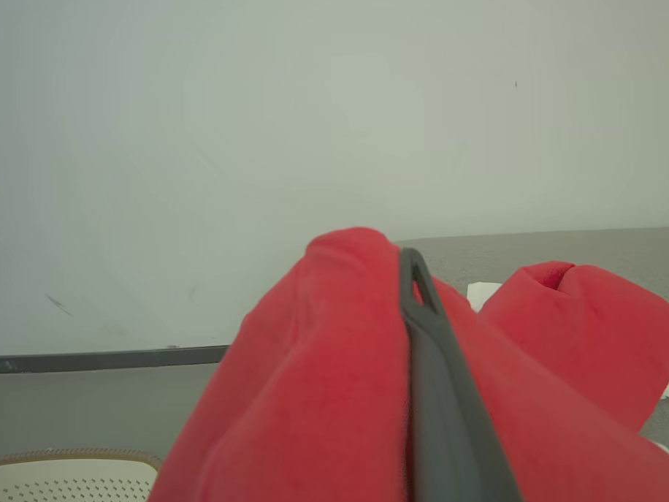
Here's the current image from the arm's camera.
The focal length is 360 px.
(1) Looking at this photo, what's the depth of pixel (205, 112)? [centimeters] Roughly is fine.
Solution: The depth is 59 cm.
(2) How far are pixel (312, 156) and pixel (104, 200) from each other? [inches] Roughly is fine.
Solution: Looks like 14 in.
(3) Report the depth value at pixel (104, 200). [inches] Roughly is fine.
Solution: Looks like 26 in.
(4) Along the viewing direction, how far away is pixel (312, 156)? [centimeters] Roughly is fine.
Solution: It's roughly 62 cm from the lens.
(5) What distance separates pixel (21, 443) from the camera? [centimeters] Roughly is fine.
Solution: I'd estimate 68 cm.
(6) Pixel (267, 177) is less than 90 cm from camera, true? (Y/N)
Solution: Y.
